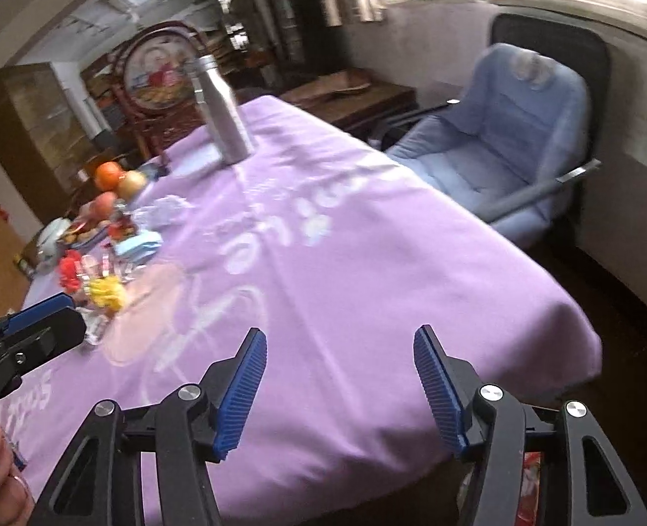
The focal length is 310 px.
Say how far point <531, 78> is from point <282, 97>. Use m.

1.228 meters

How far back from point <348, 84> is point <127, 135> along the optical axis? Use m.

1.720 meters

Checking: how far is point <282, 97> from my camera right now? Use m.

1.394 meters

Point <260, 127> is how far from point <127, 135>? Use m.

3.642 meters

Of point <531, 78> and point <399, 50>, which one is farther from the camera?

point <399, 50>

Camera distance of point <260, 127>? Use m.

0.615 meters

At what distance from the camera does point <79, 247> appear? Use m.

0.550 meters

